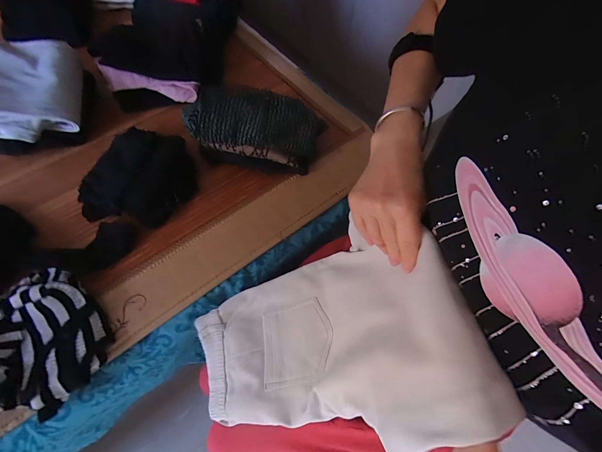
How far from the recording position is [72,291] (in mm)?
474

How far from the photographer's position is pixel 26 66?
0.63 m

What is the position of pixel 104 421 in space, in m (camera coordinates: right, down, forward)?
(-0.389, 0.387, 0.542)

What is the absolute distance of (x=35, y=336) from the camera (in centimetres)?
44.5

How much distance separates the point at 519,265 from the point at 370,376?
177 mm

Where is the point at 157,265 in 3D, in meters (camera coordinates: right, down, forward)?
(-0.282, 0.077, 0.538)

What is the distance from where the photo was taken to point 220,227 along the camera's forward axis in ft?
1.89

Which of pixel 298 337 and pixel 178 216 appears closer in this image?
pixel 298 337

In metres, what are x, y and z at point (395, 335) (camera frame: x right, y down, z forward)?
(0.093, 0.108, 0.272)

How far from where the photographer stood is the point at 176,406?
88.6 centimetres

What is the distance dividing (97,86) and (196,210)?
495mm

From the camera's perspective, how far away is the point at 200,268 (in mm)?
533

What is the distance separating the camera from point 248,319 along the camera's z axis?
47.3 centimetres

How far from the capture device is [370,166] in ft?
1.00

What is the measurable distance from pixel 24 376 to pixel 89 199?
12.56 inches

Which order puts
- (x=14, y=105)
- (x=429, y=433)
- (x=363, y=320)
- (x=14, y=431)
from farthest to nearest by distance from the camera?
(x=14, y=105) > (x=14, y=431) > (x=363, y=320) > (x=429, y=433)

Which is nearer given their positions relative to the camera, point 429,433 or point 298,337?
point 429,433

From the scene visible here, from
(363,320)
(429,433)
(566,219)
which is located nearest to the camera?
(566,219)

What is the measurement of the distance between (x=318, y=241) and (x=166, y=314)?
0.33m

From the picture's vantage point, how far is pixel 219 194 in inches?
24.63

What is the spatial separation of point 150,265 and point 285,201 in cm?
30.1

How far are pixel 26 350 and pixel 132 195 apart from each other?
11.98 inches

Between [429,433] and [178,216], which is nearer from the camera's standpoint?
[429,433]
